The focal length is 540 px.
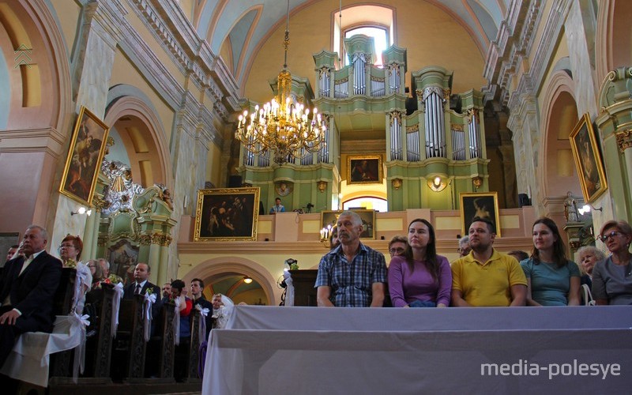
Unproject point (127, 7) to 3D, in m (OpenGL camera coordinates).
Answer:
(-3.69, 3.72, -10.62)

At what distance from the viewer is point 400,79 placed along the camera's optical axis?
15.6 m

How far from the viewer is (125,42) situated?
34.7 feet

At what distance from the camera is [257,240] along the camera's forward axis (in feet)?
43.4

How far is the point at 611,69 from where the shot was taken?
24.3 ft

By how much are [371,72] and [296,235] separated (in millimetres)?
5787

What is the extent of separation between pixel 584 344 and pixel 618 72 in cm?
613

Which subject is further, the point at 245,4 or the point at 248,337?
the point at 245,4

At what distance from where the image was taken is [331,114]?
50.4 ft

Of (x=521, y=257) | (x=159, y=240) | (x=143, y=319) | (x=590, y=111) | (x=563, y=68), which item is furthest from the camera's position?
(x=159, y=240)

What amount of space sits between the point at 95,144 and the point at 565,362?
349 inches

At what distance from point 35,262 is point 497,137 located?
14.0m

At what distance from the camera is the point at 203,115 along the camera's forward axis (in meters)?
14.3

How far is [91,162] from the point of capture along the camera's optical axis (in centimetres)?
912

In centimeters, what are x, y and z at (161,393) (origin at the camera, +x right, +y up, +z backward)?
(-155, -197, -546)

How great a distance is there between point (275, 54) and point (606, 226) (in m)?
15.0

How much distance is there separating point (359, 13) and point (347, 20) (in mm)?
432

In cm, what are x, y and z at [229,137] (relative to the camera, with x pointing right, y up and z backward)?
(-261, 182, -1636)

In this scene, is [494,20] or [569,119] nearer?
[569,119]

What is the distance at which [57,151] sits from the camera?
8.44m

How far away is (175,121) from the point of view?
13164 millimetres

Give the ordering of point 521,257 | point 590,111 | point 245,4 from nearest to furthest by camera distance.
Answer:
point 521,257
point 590,111
point 245,4

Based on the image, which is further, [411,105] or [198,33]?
[411,105]
